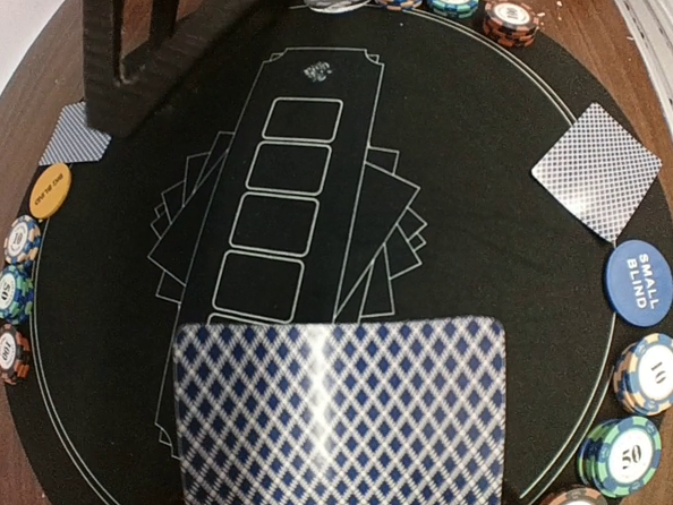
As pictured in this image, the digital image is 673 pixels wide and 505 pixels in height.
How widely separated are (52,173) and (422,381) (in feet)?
1.05

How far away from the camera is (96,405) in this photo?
186 millimetres

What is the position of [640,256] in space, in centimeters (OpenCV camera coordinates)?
(16.7, 0.1, 16.4)

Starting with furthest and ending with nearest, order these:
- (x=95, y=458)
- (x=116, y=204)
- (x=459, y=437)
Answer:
(x=116, y=204) > (x=95, y=458) > (x=459, y=437)

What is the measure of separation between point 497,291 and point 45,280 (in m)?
0.29

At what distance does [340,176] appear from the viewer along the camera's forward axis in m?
0.21

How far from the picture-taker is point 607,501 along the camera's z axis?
0.426ft

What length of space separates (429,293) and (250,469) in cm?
14.1

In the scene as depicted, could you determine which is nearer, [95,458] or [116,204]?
[95,458]

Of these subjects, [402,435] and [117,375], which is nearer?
[402,435]

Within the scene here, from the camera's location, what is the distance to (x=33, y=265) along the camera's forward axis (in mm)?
227

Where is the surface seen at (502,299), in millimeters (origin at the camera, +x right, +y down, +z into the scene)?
(81, 23, 174)

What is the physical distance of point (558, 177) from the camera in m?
0.19

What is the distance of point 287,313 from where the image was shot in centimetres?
18.8

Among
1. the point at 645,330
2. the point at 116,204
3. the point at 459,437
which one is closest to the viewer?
the point at 459,437

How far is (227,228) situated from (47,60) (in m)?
0.38

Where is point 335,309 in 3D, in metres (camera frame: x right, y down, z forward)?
(0.000, 0.028, 0.185)

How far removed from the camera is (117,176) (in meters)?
0.24

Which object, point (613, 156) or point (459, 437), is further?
point (613, 156)

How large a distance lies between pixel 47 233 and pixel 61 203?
26 mm

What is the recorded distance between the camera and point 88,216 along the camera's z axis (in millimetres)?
231

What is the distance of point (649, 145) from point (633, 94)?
0.151 ft

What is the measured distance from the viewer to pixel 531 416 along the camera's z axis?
0.15m
